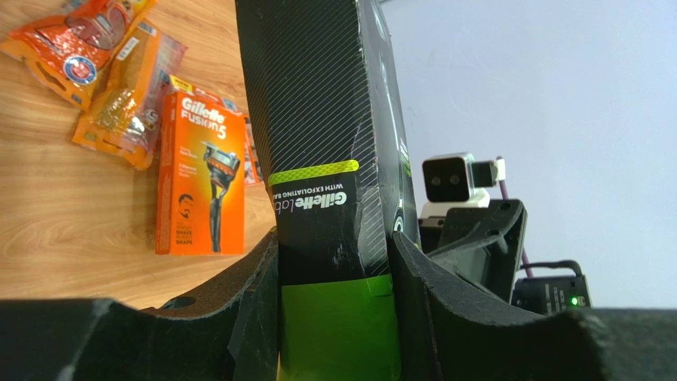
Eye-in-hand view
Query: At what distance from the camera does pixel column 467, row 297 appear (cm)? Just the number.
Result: 7.7
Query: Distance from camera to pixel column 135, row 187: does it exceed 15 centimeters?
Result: yep
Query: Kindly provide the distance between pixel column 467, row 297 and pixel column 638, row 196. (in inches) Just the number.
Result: 31.5
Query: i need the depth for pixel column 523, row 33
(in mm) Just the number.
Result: 745
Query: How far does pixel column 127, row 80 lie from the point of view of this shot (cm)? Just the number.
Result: 34.6
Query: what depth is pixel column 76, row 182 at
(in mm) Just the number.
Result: 314
